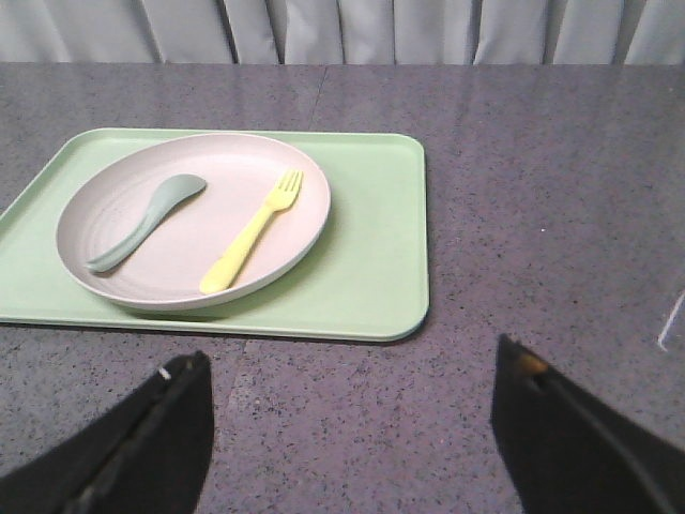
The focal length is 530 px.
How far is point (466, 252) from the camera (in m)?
0.434
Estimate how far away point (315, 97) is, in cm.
64.9
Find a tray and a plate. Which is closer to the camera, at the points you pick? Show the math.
Tray: pixel (358, 288), depth ≈ 40.5 cm
Plate: pixel (241, 166), depth ≈ 52.2 cm
Compare the depths: 40.5 < 52.2
Answer: tray
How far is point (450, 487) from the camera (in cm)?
29.5
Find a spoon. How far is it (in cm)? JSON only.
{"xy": [177, 187], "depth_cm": 48.3}
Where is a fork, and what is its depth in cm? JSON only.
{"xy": [219, 277], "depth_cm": 41.0}
